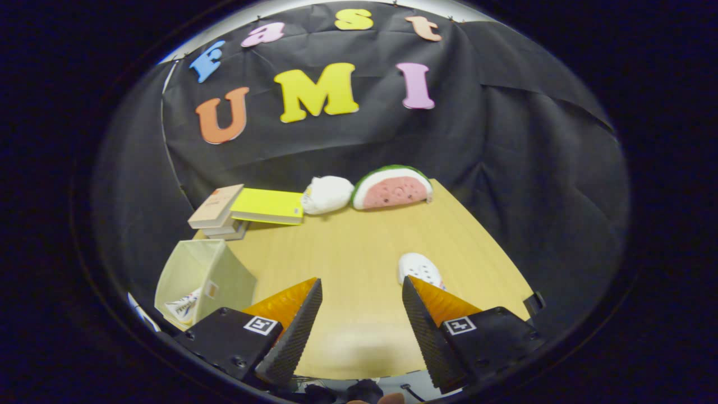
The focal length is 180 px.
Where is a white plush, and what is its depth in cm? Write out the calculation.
Pixel: (327, 193)
Endpoints: (302, 197), (352, 192)
Apparent size = √((352 − 302)² + (197 − 192)²) = 50 px
Physical size ≈ 17.9 cm
Distance from the camera = focal length × physical size / apparent size = 180 × 17.9 / 50 = 64.4 cm
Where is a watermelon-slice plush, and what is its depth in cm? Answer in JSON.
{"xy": [391, 188], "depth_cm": 61.1}
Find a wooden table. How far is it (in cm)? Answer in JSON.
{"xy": [348, 247], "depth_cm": 49.6}
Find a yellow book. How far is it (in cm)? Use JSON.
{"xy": [268, 206], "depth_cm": 56.1}
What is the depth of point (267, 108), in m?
0.61
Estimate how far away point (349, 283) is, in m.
0.39
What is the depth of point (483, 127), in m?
0.78
